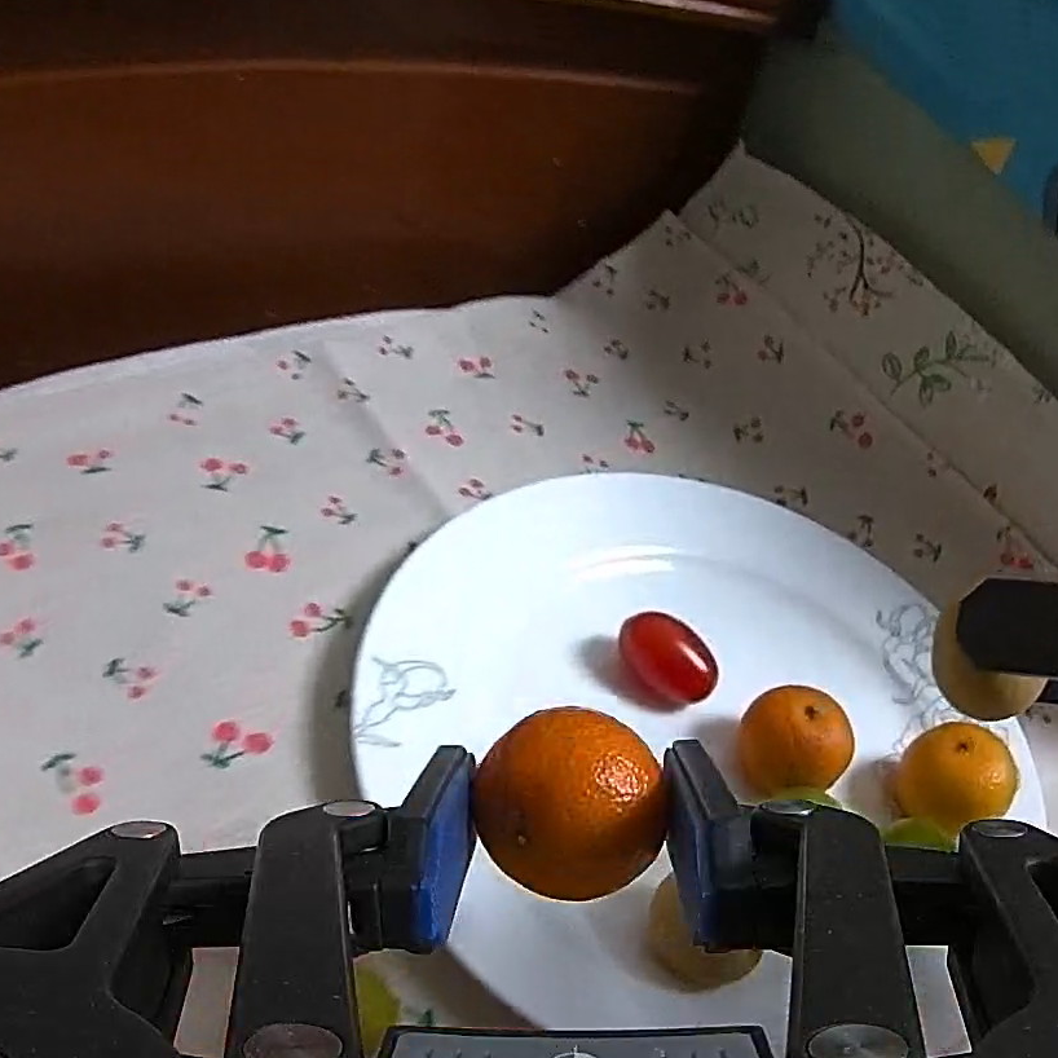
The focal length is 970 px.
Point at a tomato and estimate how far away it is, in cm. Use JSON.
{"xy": [665, 658], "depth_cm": 26.6}
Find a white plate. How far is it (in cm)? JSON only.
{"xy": [499, 618], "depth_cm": 27.4}
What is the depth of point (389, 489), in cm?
31.2
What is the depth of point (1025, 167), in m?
0.307
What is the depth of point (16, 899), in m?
0.078
